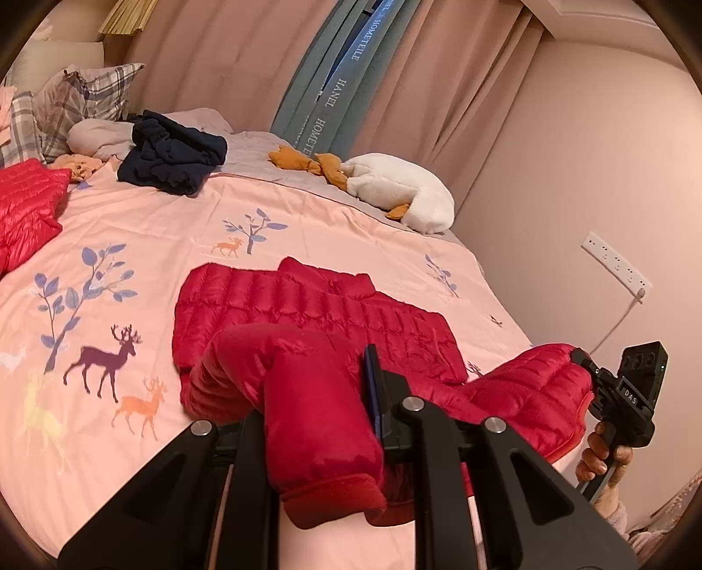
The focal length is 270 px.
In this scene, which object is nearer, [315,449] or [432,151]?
[315,449]

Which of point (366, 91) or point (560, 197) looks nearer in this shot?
point (560, 197)

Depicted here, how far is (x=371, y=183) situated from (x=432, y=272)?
38.3 cm

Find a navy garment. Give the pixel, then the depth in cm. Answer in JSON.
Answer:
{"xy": [171, 158], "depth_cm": 52.0}

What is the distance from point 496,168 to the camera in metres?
1.41

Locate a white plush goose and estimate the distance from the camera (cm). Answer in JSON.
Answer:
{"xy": [395, 193], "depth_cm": 93.1}

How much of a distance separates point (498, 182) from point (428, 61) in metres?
0.84

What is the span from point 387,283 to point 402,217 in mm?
385

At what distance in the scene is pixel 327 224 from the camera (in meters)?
0.78

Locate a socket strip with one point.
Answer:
[614,262]

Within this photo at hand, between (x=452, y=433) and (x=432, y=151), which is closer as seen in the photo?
(x=452, y=433)

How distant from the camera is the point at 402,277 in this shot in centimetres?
71.0

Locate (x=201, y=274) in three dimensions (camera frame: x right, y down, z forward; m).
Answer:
(-0.195, -0.015, 0.324)

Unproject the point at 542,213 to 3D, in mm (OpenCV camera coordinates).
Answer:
(993, -364, 1083)

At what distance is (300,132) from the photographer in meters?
1.27

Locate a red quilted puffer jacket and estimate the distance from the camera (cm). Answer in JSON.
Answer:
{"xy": [306, 307], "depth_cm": 34.1}

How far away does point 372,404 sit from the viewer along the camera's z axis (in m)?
0.08

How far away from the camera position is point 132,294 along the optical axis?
0.30 meters

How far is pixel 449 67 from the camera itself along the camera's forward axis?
109.7cm

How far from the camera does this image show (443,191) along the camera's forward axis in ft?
3.22

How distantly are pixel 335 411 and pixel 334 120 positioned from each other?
4.891 ft

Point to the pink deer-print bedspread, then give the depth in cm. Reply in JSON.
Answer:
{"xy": [131, 245], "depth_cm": 36.9}
